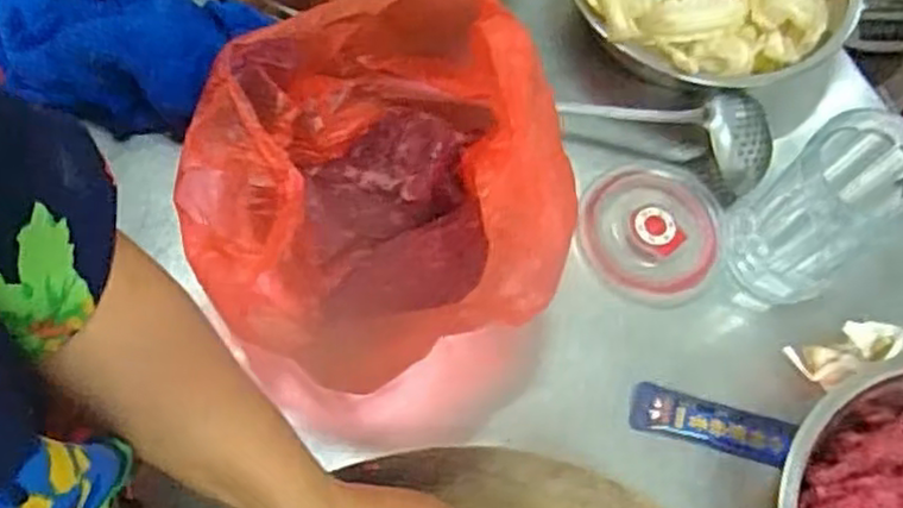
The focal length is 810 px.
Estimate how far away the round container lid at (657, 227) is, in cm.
56.4
